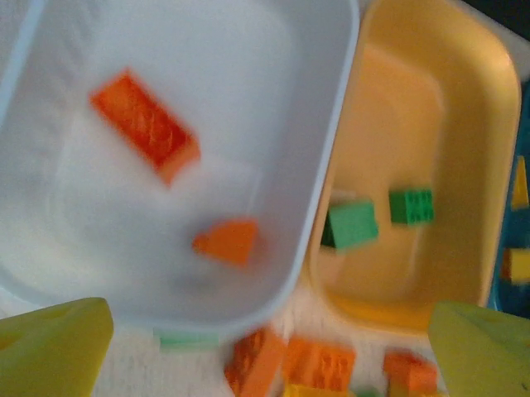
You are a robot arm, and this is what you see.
Q1. If objects were handed over in order from the top of the image to the bottom, which of the long orange-red brick at (145,126) or the smaller orange-red brick at (228,241) would be handed over first?
A1. the long orange-red brick

Q2. From the camera's view, would pushing the smaller orange-red brick at (228,241) on its left side make it slide toward the long orange-red brick at (145,126)?
A2. no

Q3. If the goal is to get the orange-yellow tray at (464,124) farther from the photo's vertical midline, should I tap its left or right side?
A3. left

